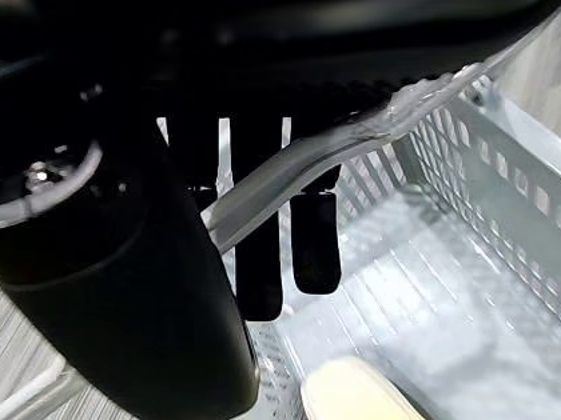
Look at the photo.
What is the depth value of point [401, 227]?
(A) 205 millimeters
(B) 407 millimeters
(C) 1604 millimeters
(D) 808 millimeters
B
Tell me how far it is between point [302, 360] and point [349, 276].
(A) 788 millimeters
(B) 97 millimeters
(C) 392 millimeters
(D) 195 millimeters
B
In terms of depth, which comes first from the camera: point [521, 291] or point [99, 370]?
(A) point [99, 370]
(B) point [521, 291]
A
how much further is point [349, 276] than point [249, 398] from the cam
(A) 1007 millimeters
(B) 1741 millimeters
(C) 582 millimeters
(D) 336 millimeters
D
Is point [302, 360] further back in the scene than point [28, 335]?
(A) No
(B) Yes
A
